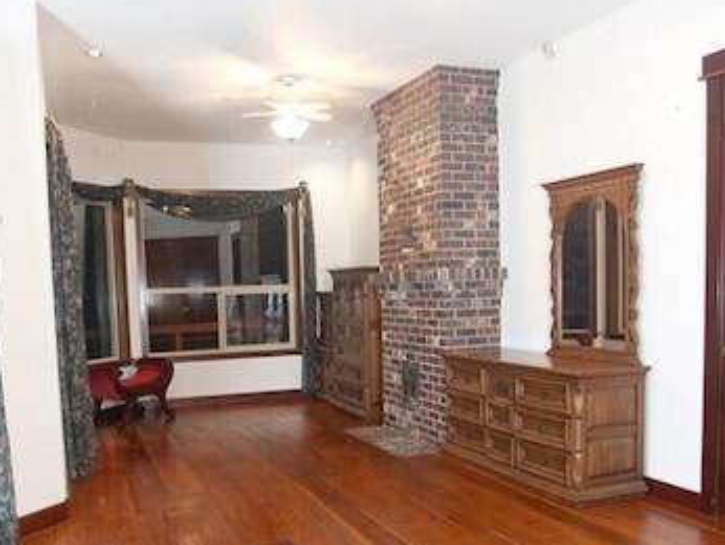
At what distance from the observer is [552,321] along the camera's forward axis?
4.95 meters

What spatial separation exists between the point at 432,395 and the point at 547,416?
141 centimetres

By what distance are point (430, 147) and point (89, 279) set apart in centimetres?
385

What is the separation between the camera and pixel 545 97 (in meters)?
5.12

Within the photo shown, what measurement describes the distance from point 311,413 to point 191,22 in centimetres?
384

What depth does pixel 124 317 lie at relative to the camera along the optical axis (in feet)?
24.1

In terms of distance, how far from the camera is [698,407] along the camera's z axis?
12.7 feet

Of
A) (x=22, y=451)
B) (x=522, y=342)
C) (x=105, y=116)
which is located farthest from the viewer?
(x=105, y=116)

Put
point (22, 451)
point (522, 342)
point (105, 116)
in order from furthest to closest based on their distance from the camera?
1. point (105, 116)
2. point (522, 342)
3. point (22, 451)

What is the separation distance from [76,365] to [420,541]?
2.94 meters

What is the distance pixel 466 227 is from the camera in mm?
5431

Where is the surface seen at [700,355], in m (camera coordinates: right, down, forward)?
(1.81, 0.46, 3.87)

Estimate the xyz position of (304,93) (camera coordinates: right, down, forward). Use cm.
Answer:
(-48, -144, 602)

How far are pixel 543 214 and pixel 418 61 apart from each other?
1.42 meters

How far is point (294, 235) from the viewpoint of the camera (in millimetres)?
8159

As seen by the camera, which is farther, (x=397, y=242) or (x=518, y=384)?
(x=397, y=242)

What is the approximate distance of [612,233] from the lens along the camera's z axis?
4476mm

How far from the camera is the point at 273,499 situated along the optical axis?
4.11m

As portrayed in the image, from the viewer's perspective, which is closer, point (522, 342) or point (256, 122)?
point (522, 342)

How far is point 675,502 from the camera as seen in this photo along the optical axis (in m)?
3.94

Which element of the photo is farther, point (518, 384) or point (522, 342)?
point (522, 342)

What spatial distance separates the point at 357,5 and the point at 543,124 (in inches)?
64.4

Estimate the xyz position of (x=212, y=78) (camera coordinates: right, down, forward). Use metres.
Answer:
(-1.15, -1.45, 5.54)
